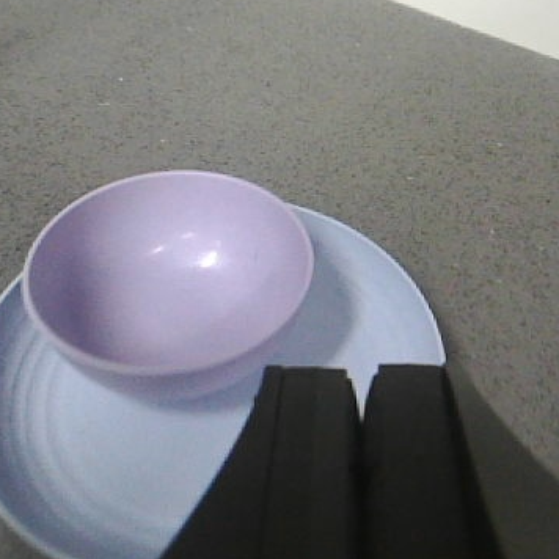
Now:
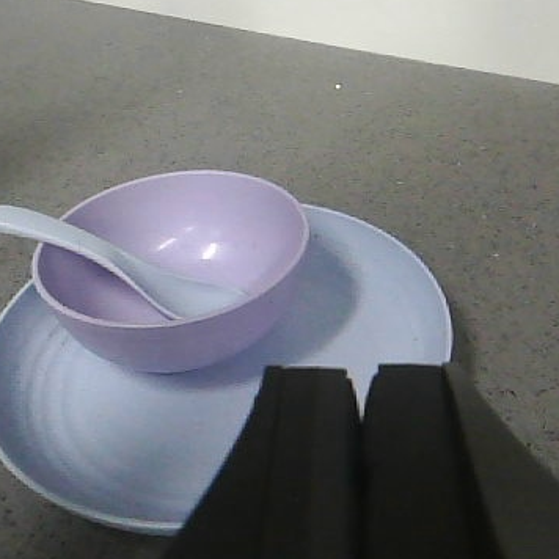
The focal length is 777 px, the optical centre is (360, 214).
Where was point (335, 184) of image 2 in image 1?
[343, 171]
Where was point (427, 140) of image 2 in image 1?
[444, 127]
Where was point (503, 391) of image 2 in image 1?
hidden
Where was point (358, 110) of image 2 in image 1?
[376, 78]
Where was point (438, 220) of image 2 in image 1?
[445, 230]
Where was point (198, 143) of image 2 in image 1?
[205, 100]
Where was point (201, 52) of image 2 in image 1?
out of view
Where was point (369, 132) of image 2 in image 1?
[385, 109]
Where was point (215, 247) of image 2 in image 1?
[214, 249]
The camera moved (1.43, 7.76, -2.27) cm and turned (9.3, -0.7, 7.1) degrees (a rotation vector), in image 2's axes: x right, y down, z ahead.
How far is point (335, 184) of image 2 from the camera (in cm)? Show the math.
Same point in image 1: (343, 171)
Lens distortion: small
With the camera's turn undone = (343, 171) rotated by (-9.3, 0.7, -7.1) degrees = (355, 299)
Shift in y = 299 − 184 = 115 px
Pixels from centre = 299 − 214 = 85 px
Depth = (focal length × move down − pixels from centre × move ahead) / shift = (777 × 7.76 − 85 × (-2.27)) / 115 = (6029.52 − (-192.95)) / 115 = 6222.47 / 115 = 54.1 cm
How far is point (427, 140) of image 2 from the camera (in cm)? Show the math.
Same point in image 1: (444, 127)
Lens distortion: small
With the camera's turn undone = (444, 127) rotated by (-9.3, 0.7, -7.1) degrees = (450, 243)
Shift in y = 243 − 140 = 103 px
Pixels from centre = 243 − 214 = 29 px
Depth = (focal length × move down − pixels from centre × move ahead) / shift = (777 × 7.76 − 29 × (-2.27)) / 103 = (6029.52 − (-65.83)) / 103 = 6095.35 / 103 = 59.2 cm
